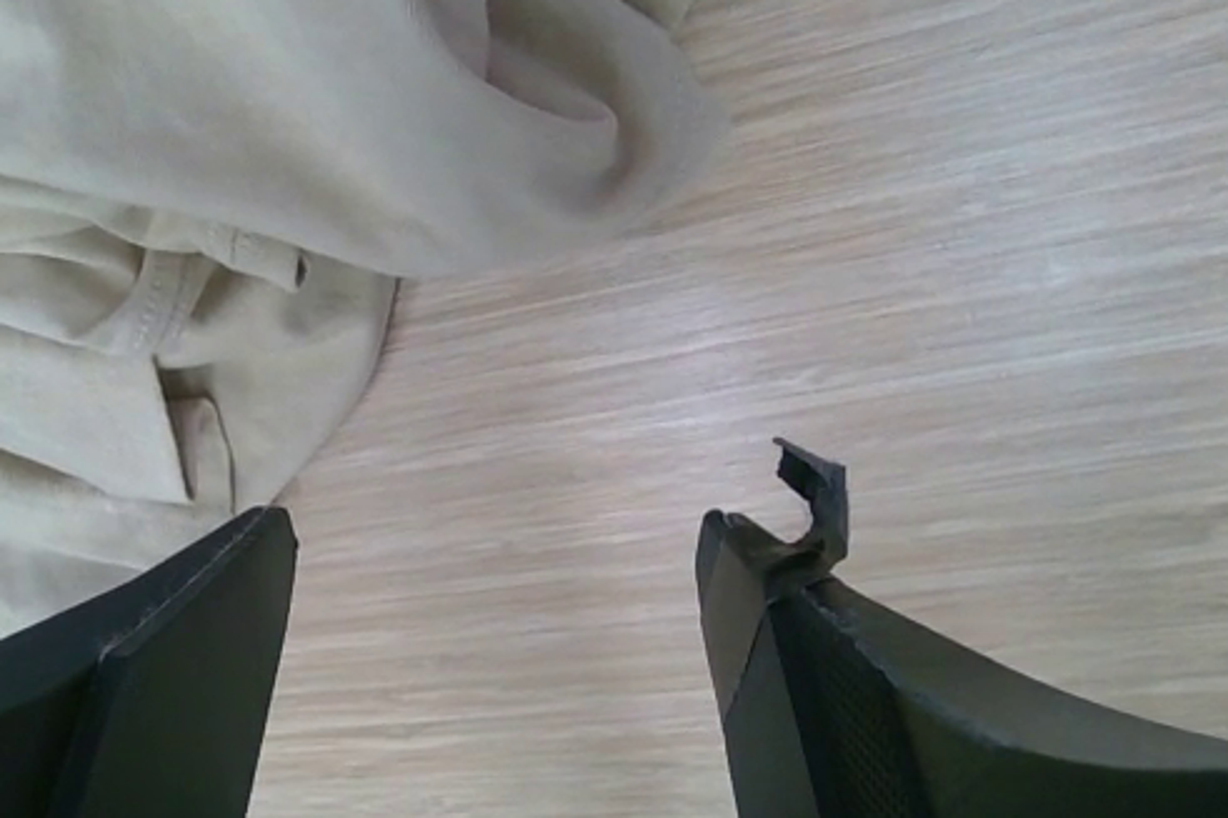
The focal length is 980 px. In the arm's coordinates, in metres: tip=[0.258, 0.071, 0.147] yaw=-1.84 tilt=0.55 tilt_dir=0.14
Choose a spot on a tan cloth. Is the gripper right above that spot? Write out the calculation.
Tan cloth: pixel (133, 141)
Spot straight below the gripper: (616, 304)
Error right in the image ≈ -0.093 m
Error up in the image ≈ 0.049 m
Image right, in the arm's axes = (cos(yaw), sin(yaw)) = (cos(-1.84), sin(-1.84)) = (-0.266, -0.964)
Image up, in the arm's axes = (-sin(yaw), cos(yaw)) = (0.964, -0.266)
Move = error right × image right + error up × image up = -0.093 × (-0.266, -0.964) + 0.049 × (0.964, -0.266) = (0.072, 0.077) m
Target = tip + move = (0.258, 0.071) + (0.072, 0.077) = (0.330, 0.148) m
Distance to move = √(0.072² + 0.077²) = 0.105 m
Lined up (within 0.02 m)? 0.105 ≥ 0.02, so no
